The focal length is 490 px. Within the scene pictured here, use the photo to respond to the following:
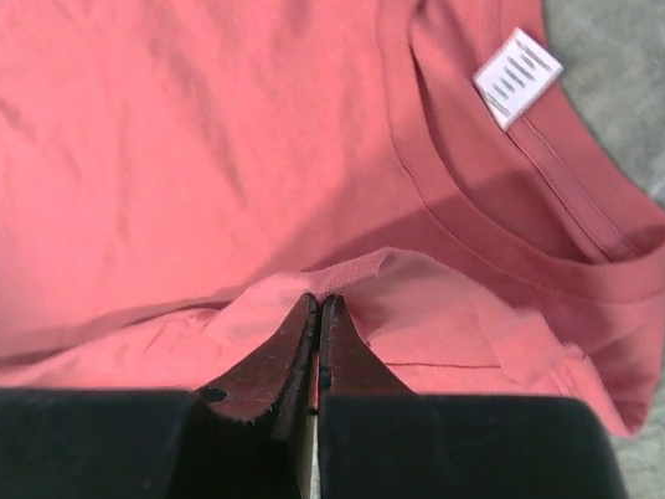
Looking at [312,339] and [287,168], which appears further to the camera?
[287,168]

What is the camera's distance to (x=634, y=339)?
224 millimetres

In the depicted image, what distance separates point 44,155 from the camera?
38.2 cm

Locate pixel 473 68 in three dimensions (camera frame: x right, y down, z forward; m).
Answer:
(0.065, -0.084, 0.224)

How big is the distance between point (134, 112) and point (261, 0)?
0.121 meters

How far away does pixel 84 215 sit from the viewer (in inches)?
15.01

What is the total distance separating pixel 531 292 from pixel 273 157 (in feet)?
0.523

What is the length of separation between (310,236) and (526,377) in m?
0.139

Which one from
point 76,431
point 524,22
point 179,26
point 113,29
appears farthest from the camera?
point 113,29

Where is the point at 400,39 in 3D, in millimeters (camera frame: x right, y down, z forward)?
(33, -102, 234)

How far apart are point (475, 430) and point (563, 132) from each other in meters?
0.215

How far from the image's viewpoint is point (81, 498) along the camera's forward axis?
30mm

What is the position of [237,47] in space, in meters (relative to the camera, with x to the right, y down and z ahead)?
(-0.054, -0.114, 0.275)

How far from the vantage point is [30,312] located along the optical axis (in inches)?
18.11

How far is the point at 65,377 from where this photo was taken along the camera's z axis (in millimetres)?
433

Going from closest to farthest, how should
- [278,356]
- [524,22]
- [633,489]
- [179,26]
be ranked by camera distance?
[278,356] → [524,22] → [633,489] → [179,26]

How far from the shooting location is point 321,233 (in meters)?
0.285

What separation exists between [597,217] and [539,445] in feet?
0.708

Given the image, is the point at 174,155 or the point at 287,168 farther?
the point at 174,155

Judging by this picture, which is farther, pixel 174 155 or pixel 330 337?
pixel 174 155

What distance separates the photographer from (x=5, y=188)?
0.418m

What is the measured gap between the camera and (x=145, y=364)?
39.3cm

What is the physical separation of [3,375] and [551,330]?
1.709ft
